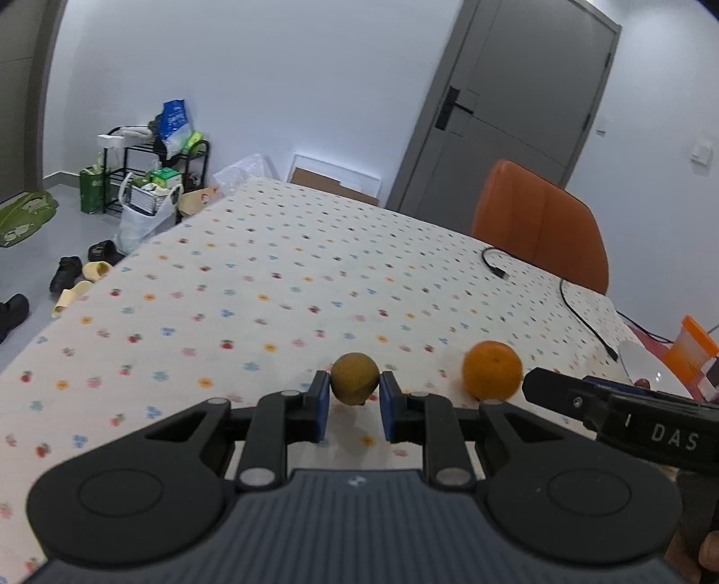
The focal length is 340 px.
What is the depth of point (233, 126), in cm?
146.1
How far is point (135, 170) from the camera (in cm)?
153.5
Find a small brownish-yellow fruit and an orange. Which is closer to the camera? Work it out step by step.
Small brownish-yellow fruit: pixel (355, 373), depth ~ 14.3 cm
Orange: pixel (493, 365), depth ~ 19.5 cm
Comparison: 14.3 < 19.5
Closer to the camera: small brownish-yellow fruit
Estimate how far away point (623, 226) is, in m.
1.030
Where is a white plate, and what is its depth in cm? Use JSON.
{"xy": [640, 364], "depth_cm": 29.6}
